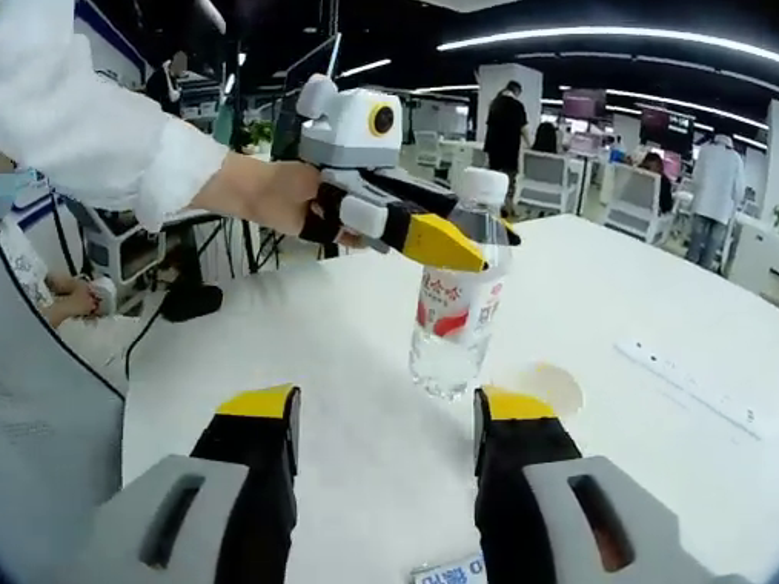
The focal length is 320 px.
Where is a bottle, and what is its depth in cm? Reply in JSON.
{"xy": [458, 303], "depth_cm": 20.4}
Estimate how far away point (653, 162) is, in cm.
192.7
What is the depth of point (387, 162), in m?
0.271
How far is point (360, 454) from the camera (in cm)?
23.2
